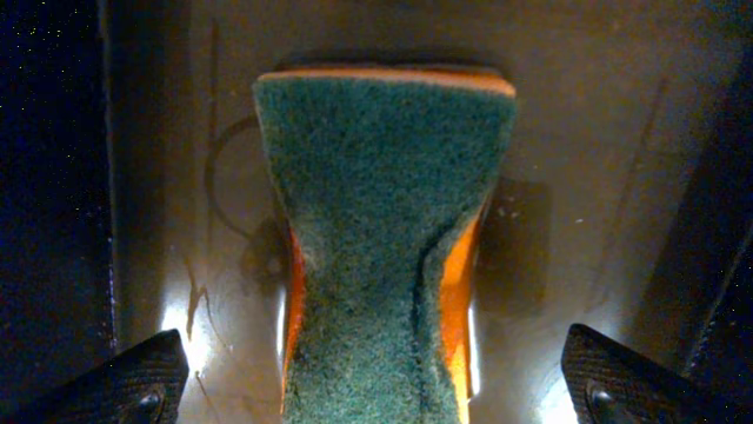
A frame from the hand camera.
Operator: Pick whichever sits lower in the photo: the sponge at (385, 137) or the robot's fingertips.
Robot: the robot's fingertips
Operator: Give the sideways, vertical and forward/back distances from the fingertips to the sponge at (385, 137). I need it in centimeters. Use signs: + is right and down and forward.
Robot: [+0.2, -5.2, +0.3]
